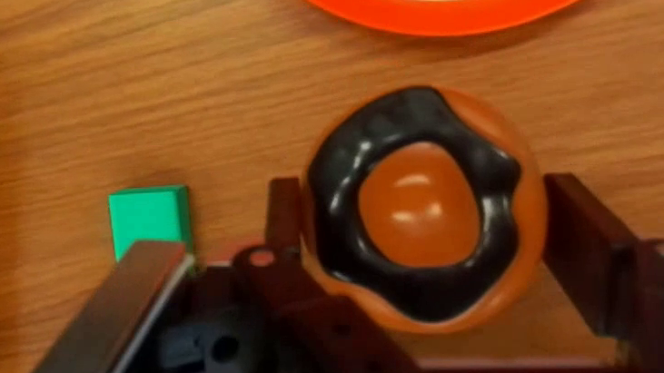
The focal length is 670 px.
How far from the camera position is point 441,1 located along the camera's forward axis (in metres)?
0.254

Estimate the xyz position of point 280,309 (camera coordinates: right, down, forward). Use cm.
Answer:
(-0.8, 1.9, 10.3)

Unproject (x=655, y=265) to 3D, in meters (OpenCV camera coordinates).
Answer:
(0.058, 0.014, 0.123)

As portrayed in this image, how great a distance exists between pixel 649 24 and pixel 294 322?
0.210 metres

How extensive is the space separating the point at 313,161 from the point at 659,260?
0.262ft

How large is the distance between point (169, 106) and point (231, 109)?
0.089 feet

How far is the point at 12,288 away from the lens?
0.306 metres

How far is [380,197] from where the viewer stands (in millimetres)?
163

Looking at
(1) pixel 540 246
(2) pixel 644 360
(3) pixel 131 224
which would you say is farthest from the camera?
(3) pixel 131 224

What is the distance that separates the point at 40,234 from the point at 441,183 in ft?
0.689

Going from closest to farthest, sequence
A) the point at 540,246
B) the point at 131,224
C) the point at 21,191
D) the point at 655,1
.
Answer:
the point at 540,246
the point at 655,1
the point at 131,224
the point at 21,191

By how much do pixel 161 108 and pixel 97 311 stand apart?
186 millimetres

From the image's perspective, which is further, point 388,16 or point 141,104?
point 141,104

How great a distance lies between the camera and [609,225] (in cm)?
14.0

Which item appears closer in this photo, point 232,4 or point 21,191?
point 232,4

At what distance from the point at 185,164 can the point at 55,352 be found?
0.191 meters

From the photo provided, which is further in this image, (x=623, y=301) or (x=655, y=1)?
(x=655, y=1)

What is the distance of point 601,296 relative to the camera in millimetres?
138

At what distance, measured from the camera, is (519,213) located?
160 mm

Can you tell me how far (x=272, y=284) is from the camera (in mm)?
114

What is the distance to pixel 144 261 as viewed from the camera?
0.116 metres

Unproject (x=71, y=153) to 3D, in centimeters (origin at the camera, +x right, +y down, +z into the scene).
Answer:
(-11.5, -1.5, 29.0)

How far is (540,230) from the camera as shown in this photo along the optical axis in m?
0.163
